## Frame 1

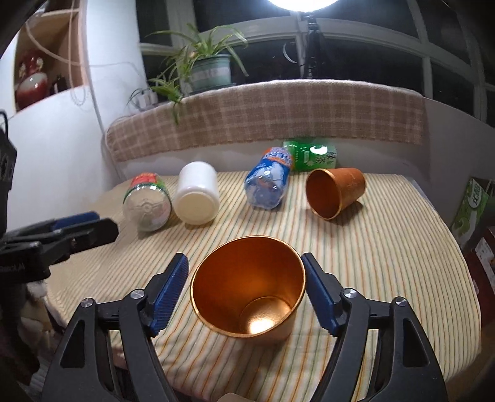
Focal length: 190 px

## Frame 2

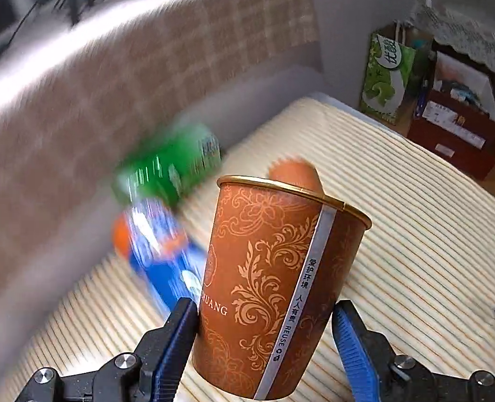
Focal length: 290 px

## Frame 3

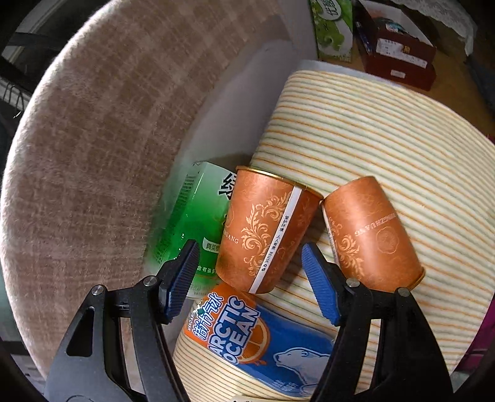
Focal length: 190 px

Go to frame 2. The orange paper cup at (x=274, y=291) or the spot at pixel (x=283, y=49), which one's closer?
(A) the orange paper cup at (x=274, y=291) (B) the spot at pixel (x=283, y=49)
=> A
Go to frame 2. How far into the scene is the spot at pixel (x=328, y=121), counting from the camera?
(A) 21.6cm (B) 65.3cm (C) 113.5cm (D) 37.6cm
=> D
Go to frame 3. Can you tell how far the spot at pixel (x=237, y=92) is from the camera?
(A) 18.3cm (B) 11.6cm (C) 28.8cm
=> A
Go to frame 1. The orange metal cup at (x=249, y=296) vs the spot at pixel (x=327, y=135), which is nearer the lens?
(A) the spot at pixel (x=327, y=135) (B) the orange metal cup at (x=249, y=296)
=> B
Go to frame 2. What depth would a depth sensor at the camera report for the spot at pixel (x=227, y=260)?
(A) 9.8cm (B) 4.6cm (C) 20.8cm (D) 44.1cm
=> A
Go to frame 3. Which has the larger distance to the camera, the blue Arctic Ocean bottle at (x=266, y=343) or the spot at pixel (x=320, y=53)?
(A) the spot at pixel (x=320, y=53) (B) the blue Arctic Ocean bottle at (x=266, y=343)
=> A
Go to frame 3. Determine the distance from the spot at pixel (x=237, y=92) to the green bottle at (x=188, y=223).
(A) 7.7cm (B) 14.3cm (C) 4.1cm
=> B
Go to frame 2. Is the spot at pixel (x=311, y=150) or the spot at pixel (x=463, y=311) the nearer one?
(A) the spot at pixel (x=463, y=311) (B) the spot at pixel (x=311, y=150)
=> A
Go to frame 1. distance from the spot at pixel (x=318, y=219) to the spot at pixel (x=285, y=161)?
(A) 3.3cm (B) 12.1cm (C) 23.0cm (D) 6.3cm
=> B
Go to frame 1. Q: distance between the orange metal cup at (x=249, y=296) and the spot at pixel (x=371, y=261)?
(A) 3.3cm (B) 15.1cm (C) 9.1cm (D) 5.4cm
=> B
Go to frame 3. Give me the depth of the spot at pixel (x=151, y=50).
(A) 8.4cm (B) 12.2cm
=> A
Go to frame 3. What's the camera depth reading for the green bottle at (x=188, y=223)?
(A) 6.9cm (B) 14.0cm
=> B
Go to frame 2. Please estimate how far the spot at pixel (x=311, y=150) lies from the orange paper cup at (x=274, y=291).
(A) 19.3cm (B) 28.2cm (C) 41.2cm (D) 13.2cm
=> B
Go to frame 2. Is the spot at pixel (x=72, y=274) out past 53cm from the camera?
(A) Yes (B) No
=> B
